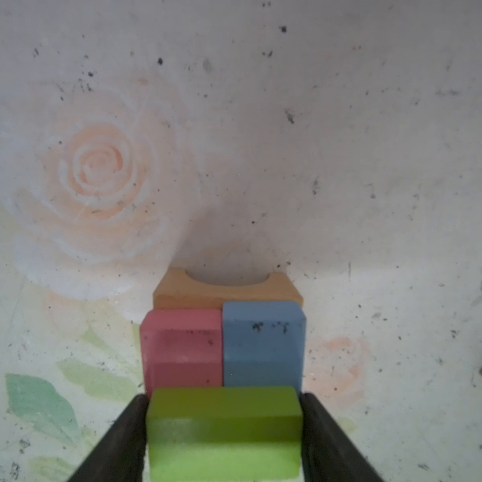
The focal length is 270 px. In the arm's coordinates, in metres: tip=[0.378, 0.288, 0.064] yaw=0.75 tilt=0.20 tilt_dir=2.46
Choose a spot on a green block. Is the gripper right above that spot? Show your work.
Green block: pixel (224, 442)
Where the gripper would land: (220, 410)
Offset right in the picture ≈ 0.001 m
Offset up in the picture ≈ -0.002 m
Picture right, in the arm's axes = (cos(yaw), sin(yaw)) = (cos(0.75), sin(0.75)) = (0.732, 0.682)
Picture up, in the arm's axes = (-sin(yaw), cos(yaw)) = (-0.682, 0.732)
Move = offset right * picture right + offset up * picture up = 0.001 * (0.732, 0.682) + (-0.002) * (-0.682, 0.732) = (0.002, -0.001) m
New position = tip + move = (0.378, 0.288) + (0.002, -0.001) = (0.380, 0.287) m
Distance to move = sqrt(0.002^2 + (-0.001)^2) = 0.002 m
Lined up (within 0.02 m)? 0.002 < 0.02, so yes
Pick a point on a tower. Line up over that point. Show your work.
Tower: pixel (184, 350)
Where the gripper would land: (220, 410)
Offset right in the picture ≈ -0.013 m
Offset up in the picture ≈ 0.019 m
Picture right, in the arm's axes = (cos(yaw), sin(yaw)) = (cos(0.75), sin(0.75)) = (0.732, 0.682)
Picture up, in the arm's axes = (-sin(yaw), cos(yaw)) = (-0.682, 0.732)
Move = offset right * picture right + offset up * picture up = -0.013 * (0.732, 0.682) + 0.019 * (-0.682, 0.732) = (-0.022, 0.005) m
New position = tip + move = (0.378, 0.288) + (-0.022, 0.005) = (0.356, 0.293) m
Distance to move = sqrt((-0.022)^2 + 0.005^2) = 0.023 m
Lined up before the move (within 0.02 m)? 0.023 >= 0.02, so no
